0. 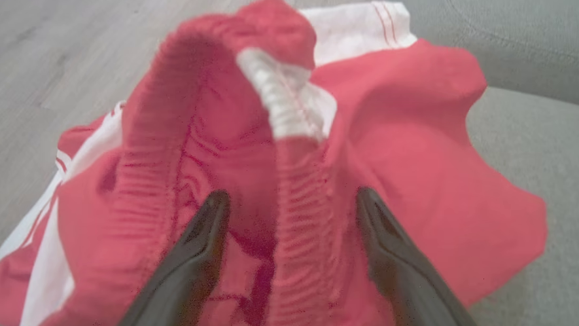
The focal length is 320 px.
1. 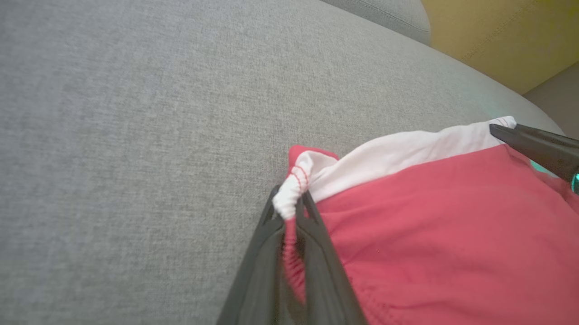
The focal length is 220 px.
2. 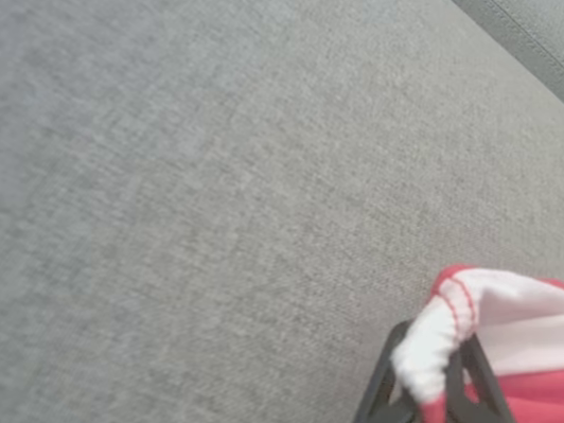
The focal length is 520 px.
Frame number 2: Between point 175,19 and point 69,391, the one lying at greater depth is point 175,19.
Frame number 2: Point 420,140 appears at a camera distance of 17.9 centimeters.
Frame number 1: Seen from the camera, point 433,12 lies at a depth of 54.8 centimeters.
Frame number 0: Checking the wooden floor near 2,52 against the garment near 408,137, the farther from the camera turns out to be the wooden floor.
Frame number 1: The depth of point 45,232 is 7.6 centimeters.
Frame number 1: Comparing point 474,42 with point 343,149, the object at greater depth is point 474,42.
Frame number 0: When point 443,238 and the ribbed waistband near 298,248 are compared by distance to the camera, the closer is the ribbed waistband near 298,248.
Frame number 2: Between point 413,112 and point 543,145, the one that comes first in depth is point 413,112.
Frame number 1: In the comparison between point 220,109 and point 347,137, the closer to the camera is point 220,109.
